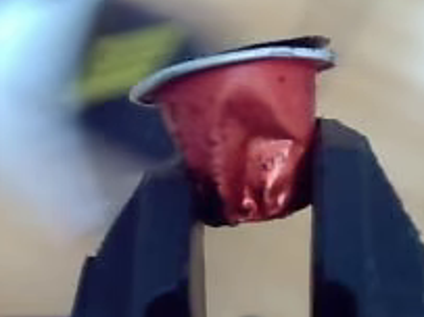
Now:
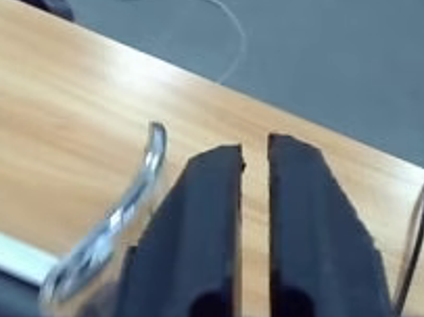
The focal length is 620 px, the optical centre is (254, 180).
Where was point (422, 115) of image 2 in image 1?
out of view
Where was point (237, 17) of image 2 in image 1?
out of view
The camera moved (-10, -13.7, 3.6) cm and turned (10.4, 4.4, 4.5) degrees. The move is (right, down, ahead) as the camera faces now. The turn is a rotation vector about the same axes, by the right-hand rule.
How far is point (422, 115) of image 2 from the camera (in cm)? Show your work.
Match in image 1: out of view, so can't triangulate
Depth by eye ≈ 168.9 cm
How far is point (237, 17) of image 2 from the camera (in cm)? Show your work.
Match in image 1: out of view, so can't triangulate
Depth by eye ≈ 178.7 cm
